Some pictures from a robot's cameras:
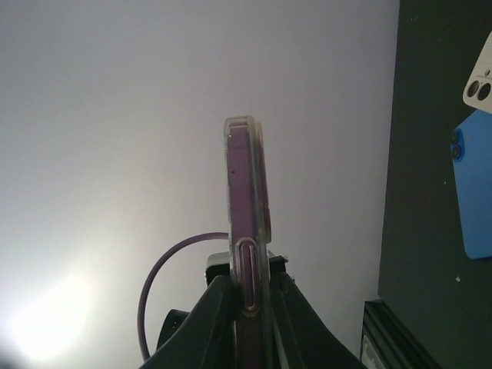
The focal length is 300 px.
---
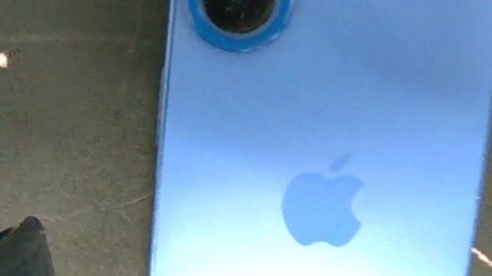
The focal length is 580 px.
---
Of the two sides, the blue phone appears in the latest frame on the right.
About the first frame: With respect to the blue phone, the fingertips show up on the left side of the frame.
